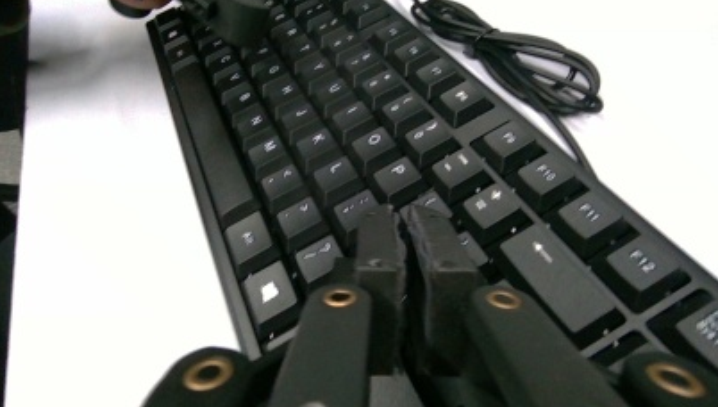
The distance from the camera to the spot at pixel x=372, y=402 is 3.7in.
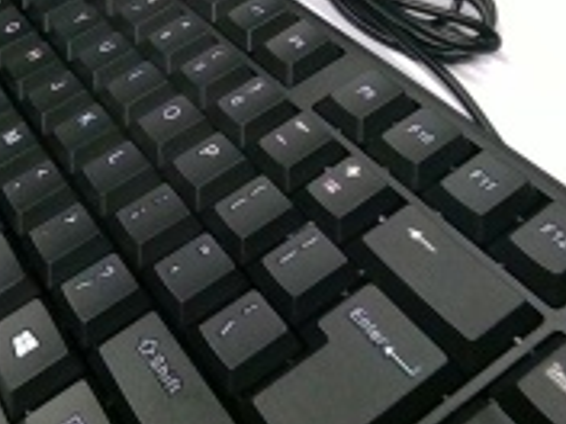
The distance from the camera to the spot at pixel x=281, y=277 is 5.7in.
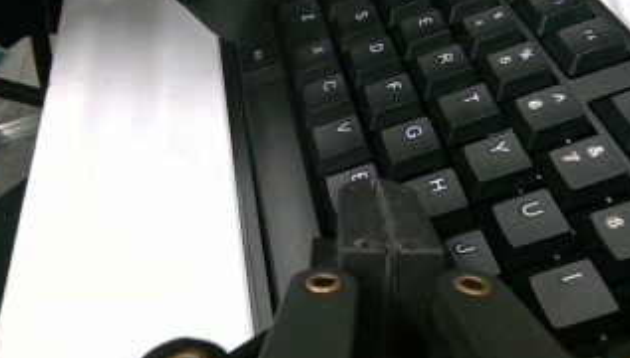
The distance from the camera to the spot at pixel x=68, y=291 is 5.7in.
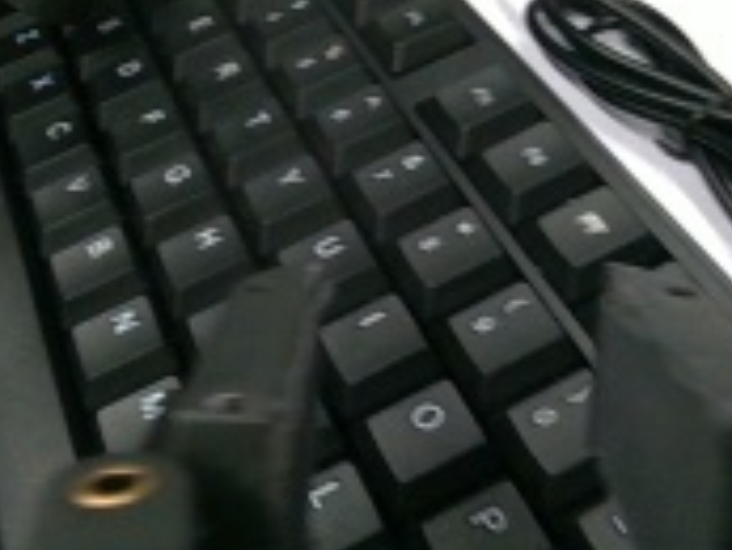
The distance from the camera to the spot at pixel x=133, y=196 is 7.1in.
